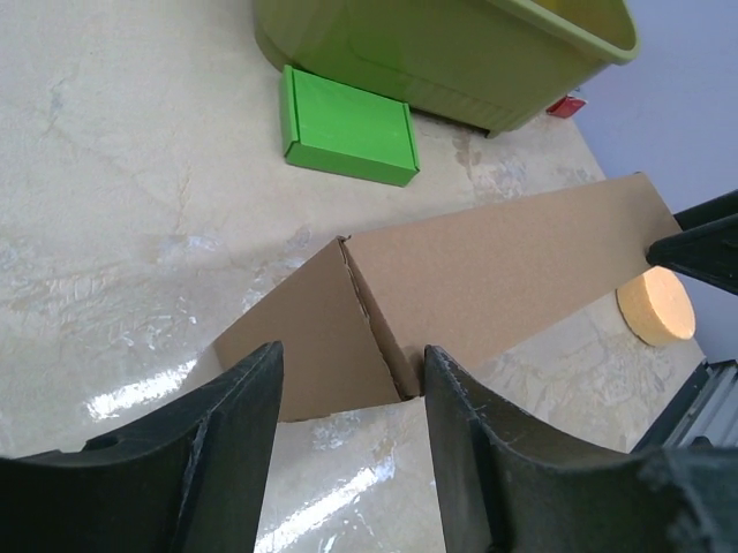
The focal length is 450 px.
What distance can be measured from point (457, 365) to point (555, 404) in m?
0.380

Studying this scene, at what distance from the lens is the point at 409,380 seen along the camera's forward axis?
0.153 meters

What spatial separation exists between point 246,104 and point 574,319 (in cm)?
41.6

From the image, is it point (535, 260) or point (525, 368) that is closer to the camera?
point (535, 260)

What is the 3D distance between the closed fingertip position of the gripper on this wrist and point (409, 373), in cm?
2.1

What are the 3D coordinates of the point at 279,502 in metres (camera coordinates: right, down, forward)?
(-0.062, 0.143, 0.286)

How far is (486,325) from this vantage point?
0.581 ft

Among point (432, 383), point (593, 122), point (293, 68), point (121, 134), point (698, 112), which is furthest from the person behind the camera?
point (593, 122)

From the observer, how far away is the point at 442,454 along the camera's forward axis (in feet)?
0.353

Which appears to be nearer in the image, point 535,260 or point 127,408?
point 535,260

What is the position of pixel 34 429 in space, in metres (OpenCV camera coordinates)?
(-0.182, 0.079, 0.236)

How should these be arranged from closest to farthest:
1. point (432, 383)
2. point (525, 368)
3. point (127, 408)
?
point (432, 383), point (127, 408), point (525, 368)

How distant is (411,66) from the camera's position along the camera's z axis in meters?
0.404

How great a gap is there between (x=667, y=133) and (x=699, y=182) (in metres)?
0.085

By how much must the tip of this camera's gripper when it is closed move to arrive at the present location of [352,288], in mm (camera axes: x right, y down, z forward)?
(0, -21, 12)

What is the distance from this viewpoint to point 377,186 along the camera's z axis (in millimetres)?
429

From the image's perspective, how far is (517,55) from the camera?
0.404 meters

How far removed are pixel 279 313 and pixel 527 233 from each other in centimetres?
12.3

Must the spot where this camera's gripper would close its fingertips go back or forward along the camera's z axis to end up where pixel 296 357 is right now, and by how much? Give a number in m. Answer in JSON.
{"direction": "forward", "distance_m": 0.057}

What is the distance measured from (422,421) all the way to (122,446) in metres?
0.316

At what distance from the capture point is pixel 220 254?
1.065ft

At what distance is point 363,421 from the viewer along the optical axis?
336 millimetres

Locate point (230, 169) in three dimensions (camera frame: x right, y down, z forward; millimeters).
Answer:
(-115, -87, 352)

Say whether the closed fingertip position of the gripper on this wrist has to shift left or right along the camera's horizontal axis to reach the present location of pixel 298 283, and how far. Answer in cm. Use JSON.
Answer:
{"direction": "left", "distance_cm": 2.5}

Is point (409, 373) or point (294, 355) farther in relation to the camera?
point (294, 355)

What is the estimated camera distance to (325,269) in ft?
0.561

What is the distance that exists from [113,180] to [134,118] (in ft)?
0.185
